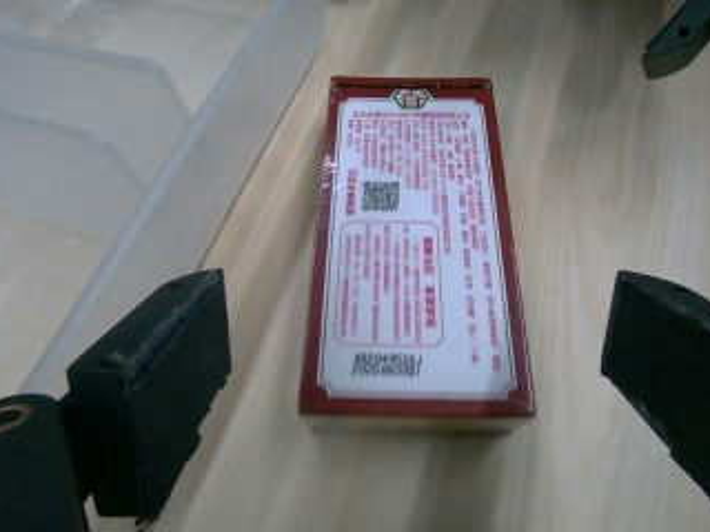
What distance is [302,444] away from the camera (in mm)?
138

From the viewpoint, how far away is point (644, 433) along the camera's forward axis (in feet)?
0.44

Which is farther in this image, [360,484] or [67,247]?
[67,247]

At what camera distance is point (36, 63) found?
13.7 cm

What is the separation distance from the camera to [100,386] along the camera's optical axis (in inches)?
2.48

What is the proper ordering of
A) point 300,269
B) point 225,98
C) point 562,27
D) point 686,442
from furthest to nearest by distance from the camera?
point 562,27, point 300,269, point 225,98, point 686,442

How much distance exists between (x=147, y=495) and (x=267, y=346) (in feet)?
0.28

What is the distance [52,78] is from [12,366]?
0.09m

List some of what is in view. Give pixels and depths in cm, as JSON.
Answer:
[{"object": "red-bordered box", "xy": [416, 253], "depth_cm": 13.8}]

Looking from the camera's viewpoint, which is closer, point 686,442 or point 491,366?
point 686,442

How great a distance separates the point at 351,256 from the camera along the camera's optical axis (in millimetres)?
138

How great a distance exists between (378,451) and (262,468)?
0.107 feet

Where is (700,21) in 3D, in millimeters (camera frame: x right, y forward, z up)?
(108, 145, 77)

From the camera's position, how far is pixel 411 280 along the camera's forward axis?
134 mm

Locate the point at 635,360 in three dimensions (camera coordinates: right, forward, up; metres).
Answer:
(0.050, 0.084, -0.017)

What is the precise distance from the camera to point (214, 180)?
0.489 feet

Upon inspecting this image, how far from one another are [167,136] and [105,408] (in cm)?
10.5

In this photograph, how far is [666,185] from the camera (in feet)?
0.57
